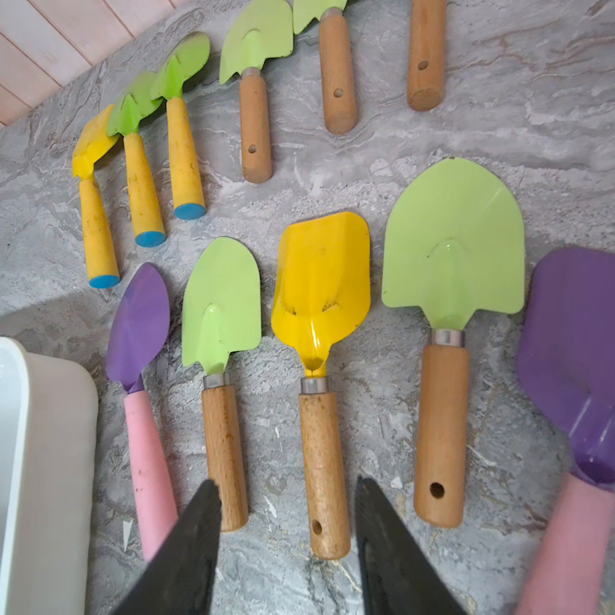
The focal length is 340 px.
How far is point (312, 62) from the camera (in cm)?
28.3
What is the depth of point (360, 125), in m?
0.251
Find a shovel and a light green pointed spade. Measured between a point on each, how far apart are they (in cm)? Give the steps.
Shovel: at (455, 240), depth ≈ 19.5 cm
Light green pointed spade: at (223, 310), depth ≈ 25.0 cm
Gap across the image ≈ 14.8 cm
Depth gap = 25.0 − 19.5 = 5.5 cm
Distance = √(gap across the image² + depth gap²) = √(14.8² + 5.5²) = 15.8 cm
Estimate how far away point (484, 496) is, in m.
0.176
